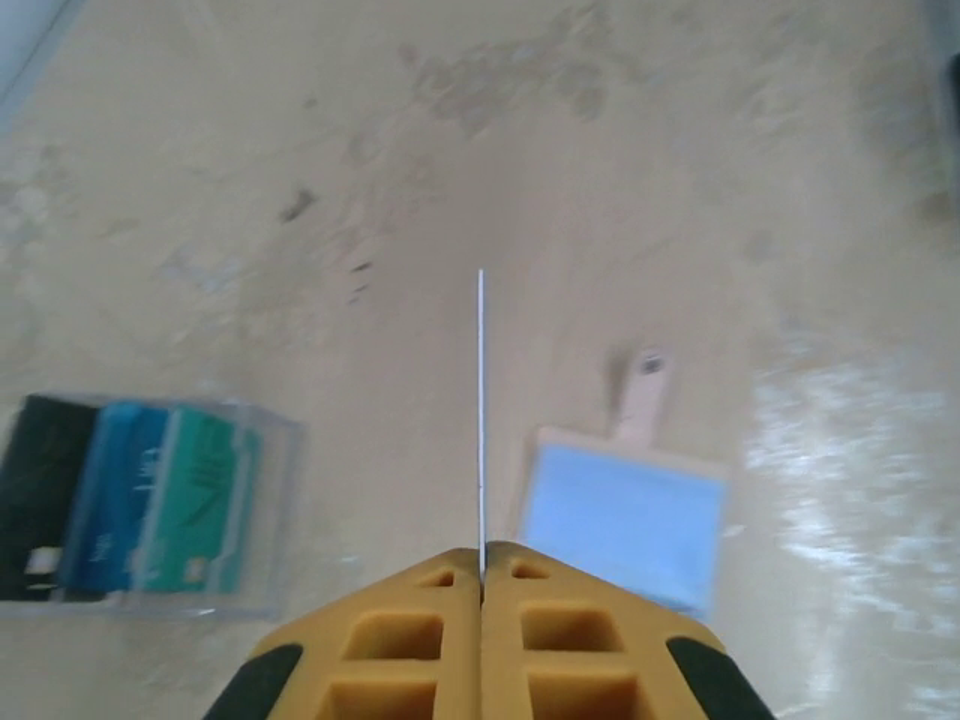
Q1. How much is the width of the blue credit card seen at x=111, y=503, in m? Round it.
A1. ~0.03 metres

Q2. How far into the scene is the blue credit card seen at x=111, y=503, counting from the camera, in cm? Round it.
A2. ~28 centimetres

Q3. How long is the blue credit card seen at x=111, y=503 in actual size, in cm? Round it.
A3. ~9 centimetres

